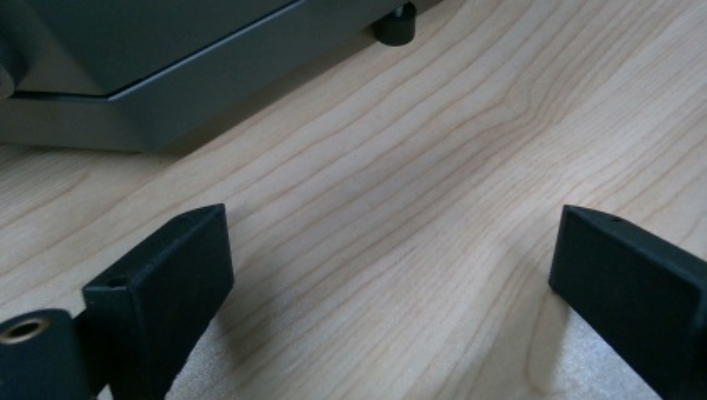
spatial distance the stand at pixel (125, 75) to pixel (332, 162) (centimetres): 5
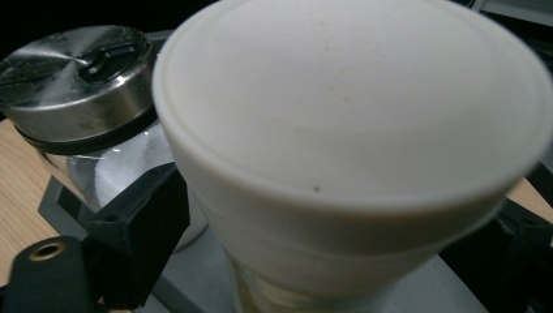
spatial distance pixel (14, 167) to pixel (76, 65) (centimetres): 36
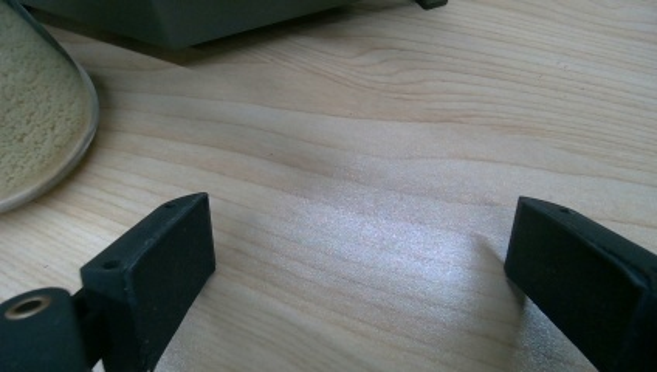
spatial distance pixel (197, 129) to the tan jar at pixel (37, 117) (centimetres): 3
